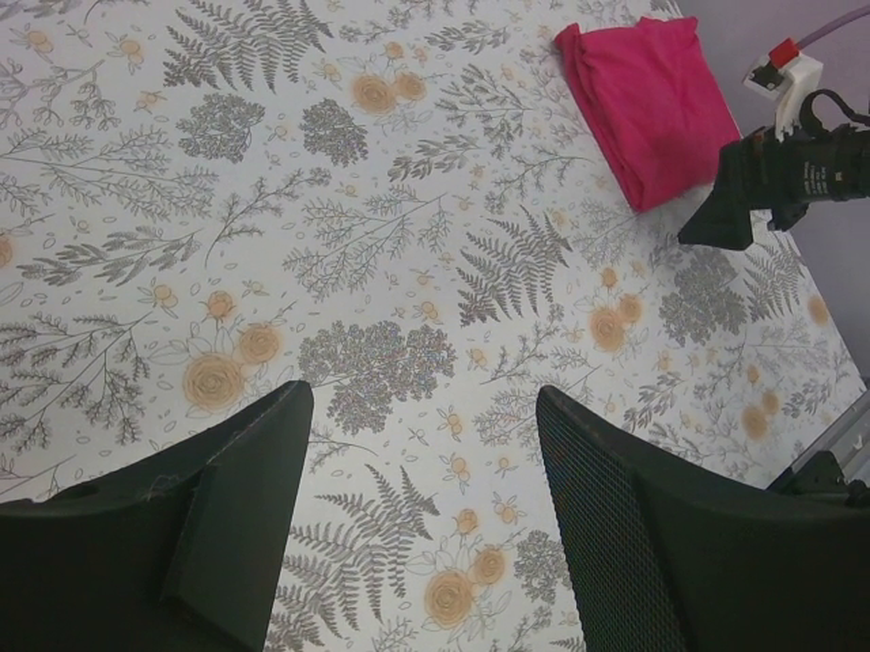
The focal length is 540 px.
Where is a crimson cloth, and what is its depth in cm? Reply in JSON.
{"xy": [642, 82], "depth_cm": 59.4}
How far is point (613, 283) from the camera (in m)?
0.545
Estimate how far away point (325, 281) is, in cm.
41.9
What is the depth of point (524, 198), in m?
0.521
